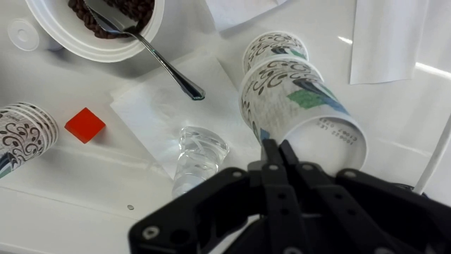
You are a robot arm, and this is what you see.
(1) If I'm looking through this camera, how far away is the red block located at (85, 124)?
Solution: ~397 millimetres
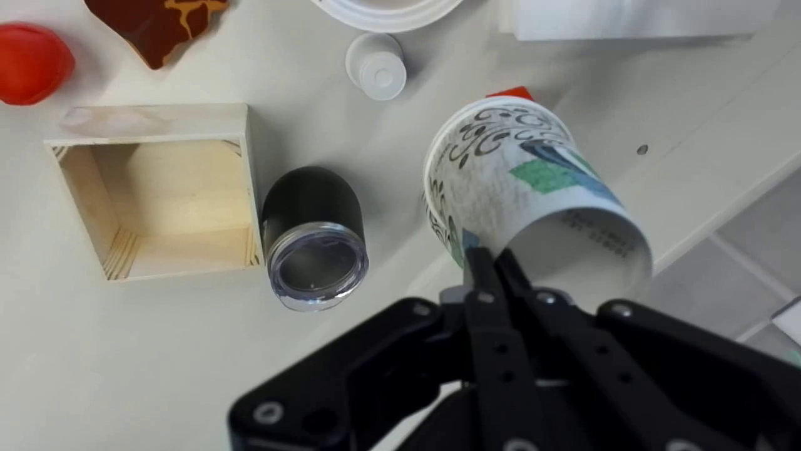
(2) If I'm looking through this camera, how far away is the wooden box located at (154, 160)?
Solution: ~401 millimetres
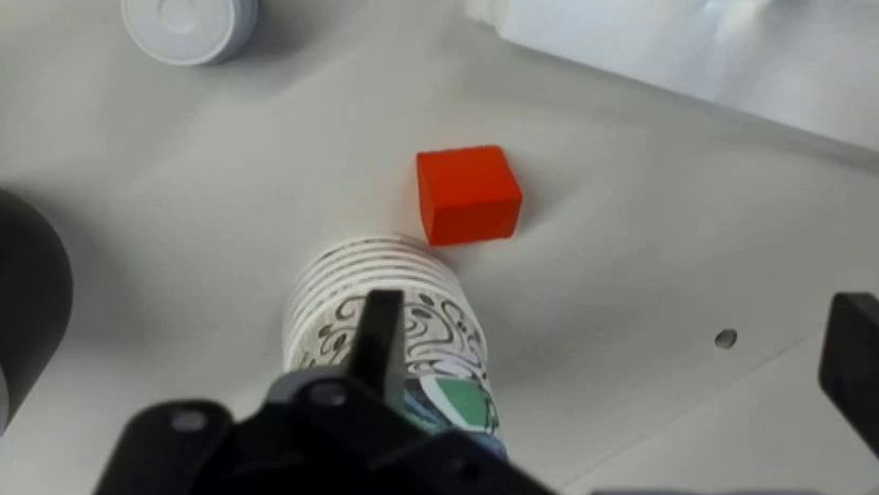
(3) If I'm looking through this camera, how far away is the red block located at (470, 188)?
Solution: ~344 millimetres
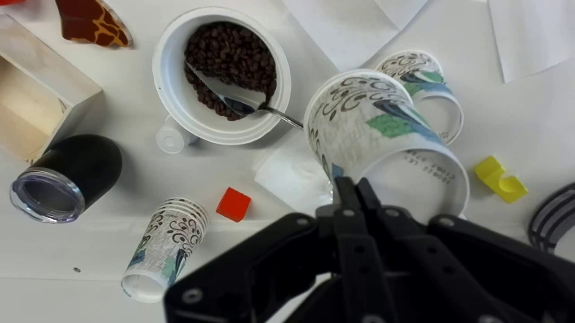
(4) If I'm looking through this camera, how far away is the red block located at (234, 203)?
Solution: ~504 millimetres
